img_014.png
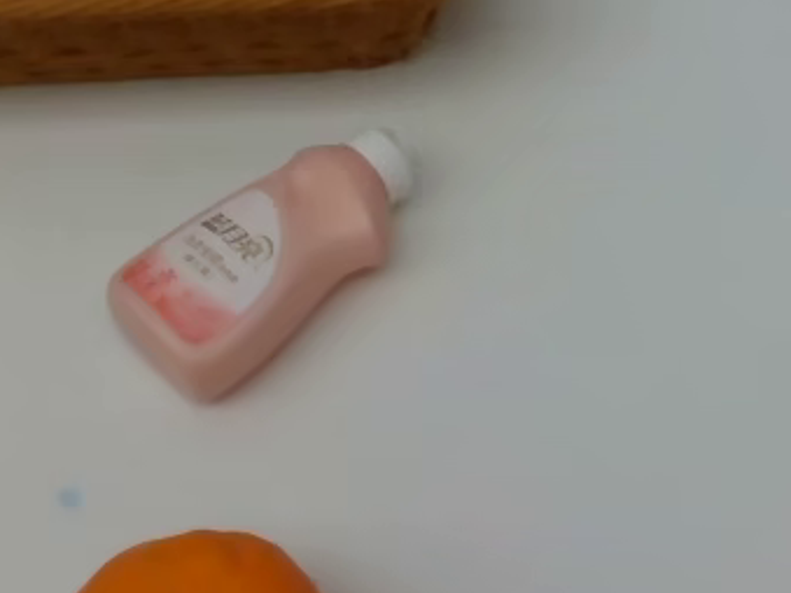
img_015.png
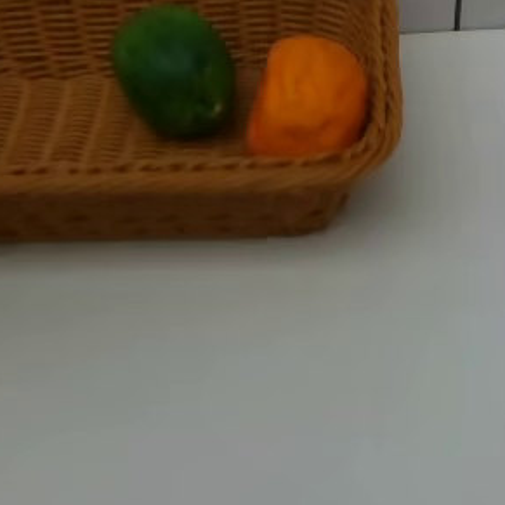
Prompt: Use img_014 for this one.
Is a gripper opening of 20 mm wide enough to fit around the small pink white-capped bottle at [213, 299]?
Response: no

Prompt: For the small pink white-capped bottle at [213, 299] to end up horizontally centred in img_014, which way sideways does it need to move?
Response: right

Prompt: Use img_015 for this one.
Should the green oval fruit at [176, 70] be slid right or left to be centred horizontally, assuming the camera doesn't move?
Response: right

